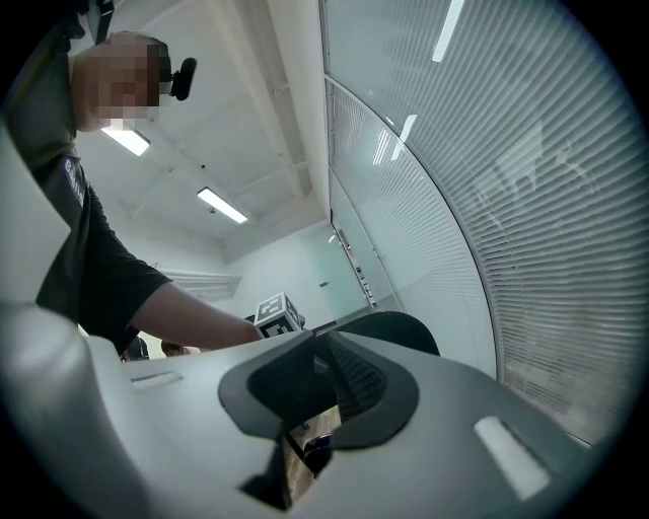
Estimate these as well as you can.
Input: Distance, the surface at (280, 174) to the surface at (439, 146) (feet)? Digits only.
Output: 11.8
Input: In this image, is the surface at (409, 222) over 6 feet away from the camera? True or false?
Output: false
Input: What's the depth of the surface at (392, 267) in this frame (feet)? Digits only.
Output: 4.7
